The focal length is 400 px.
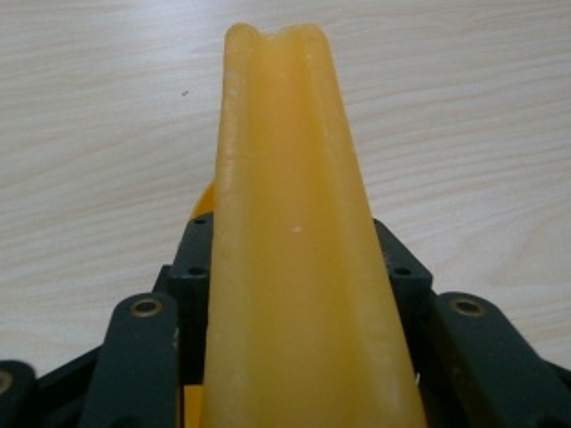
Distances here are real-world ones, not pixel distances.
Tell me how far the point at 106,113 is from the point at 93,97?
0.016 m

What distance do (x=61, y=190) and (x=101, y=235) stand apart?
0.121 ft

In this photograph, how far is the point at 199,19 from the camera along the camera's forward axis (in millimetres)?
272

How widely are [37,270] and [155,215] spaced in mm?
62

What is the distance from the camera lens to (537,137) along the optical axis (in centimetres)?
25.1

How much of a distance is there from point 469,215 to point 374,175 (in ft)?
0.176

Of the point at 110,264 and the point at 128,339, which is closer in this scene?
the point at 128,339

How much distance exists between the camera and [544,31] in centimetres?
29.6

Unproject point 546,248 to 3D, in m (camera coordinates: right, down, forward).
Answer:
(0.134, 0.018, 0.216)

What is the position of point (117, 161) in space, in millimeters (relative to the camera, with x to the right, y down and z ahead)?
(-94, -30, 213)

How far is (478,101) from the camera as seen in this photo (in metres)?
0.260

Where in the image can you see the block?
[292, 223]

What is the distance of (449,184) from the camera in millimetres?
228

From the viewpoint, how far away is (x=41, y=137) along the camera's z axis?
215 millimetres

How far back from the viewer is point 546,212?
22.7 cm

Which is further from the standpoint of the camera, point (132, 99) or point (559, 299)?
point (132, 99)

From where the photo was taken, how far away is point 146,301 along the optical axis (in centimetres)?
7.4

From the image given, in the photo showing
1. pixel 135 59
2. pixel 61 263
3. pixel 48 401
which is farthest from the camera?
pixel 135 59
